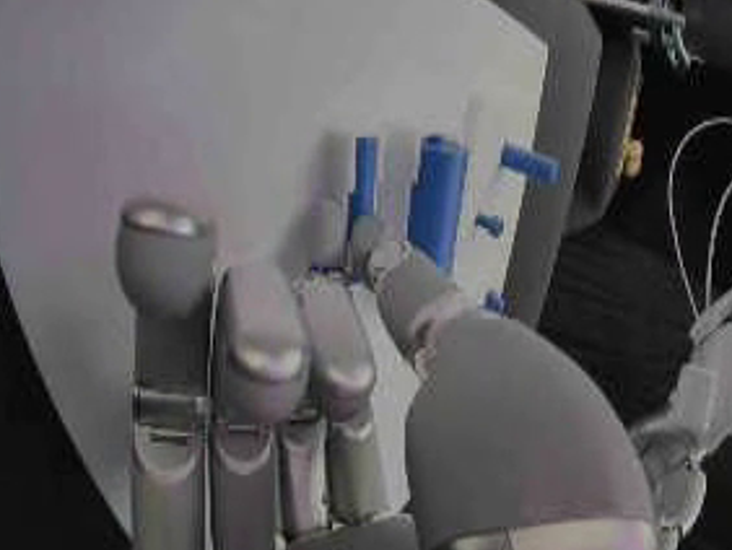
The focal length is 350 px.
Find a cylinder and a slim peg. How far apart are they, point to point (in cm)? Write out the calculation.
Cylinder: pixel (437, 193), depth: about 15.4 cm
Slim peg: pixel (364, 169), depth: about 12.7 cm
Difference across the image: about 3.1 cm
Depth difference = 15.4 - 12.7 = 2.7 cm
Straight-line distance = sqrt(difference across the image^2 + depth difference^2) = sqrt(3.1^2 + 2.7^2) = 4.1 cm
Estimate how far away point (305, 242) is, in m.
0.136
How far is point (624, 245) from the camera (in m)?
2.630
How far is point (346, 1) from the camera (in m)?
0.110
